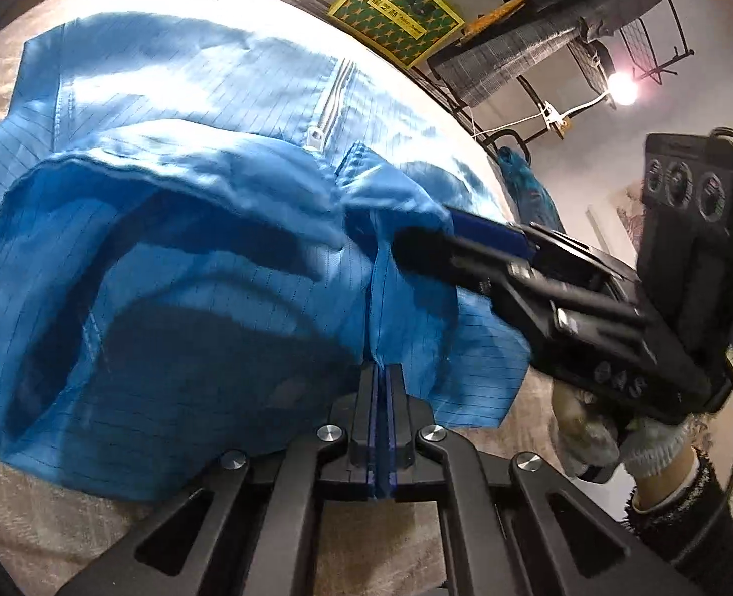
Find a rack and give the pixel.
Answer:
(595,65)

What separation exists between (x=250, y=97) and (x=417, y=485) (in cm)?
17.0

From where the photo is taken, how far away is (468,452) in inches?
2.80

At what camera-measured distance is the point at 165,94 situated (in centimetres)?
8.7

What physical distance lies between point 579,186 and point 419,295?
5.268 ft

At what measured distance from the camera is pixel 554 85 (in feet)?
3.472

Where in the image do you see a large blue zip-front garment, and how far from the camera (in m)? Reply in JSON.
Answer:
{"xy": [187, 187], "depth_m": 0.066}

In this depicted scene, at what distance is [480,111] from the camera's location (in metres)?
1.359

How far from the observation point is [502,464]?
0.069 metres

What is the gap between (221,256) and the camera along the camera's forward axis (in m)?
0.083

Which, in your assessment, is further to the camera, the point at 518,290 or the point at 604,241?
the point at 604,241

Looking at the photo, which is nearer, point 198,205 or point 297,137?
point 198,205

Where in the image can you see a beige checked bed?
(65, 518)

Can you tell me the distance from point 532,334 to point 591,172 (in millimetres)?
1646

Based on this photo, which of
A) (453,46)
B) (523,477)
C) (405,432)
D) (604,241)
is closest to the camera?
(523,477)

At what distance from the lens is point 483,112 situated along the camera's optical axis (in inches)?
53.71

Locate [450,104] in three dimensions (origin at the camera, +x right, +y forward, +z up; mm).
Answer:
(320, 1001, 750)

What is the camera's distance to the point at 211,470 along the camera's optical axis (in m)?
0.063

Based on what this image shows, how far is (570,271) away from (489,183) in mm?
409

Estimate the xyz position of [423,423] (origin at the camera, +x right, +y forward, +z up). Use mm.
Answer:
(17, 88, -38)
